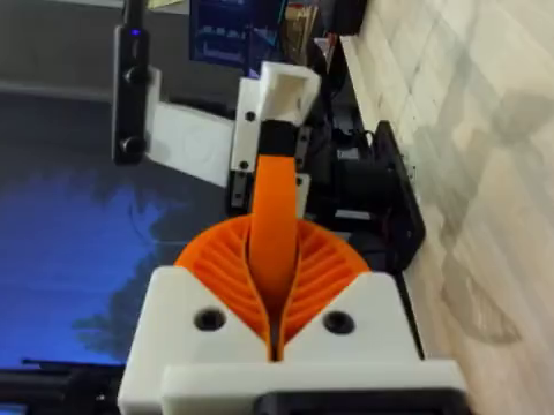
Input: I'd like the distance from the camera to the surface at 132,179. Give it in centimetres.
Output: 291.4 cm
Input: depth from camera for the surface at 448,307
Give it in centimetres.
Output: 36.9 cm
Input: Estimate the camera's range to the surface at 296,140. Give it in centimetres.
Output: 34.4 cm
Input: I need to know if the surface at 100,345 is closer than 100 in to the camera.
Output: Yes
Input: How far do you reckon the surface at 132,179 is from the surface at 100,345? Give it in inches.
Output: 46.3 in
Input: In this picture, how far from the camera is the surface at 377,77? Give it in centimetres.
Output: 60.8 cm
